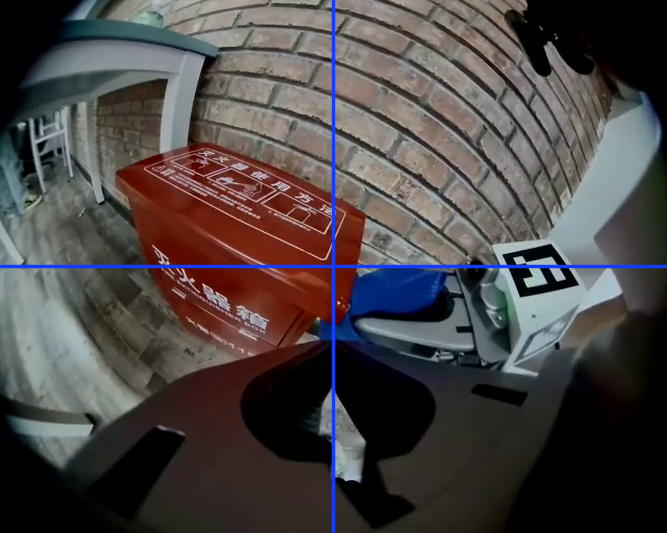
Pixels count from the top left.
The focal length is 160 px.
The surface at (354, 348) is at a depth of nine centimetres.
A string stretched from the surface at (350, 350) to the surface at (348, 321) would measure five centimetres.
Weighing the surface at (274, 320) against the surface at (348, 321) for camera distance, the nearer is the surface at (348, 321).
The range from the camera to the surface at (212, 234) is eleven centimetres.
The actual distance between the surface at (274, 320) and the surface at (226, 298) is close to seven centimetres.
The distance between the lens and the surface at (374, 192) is twenty-nine centimetres.
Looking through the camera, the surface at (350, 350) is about nine centimetres away.
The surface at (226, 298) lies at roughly eighteen centimetres from the camera.
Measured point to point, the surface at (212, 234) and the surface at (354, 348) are fourteen centimetres apart.
